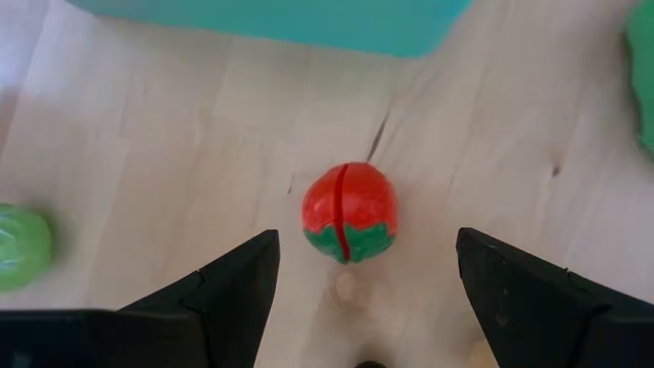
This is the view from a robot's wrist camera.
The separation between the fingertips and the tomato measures 20 millimeters.
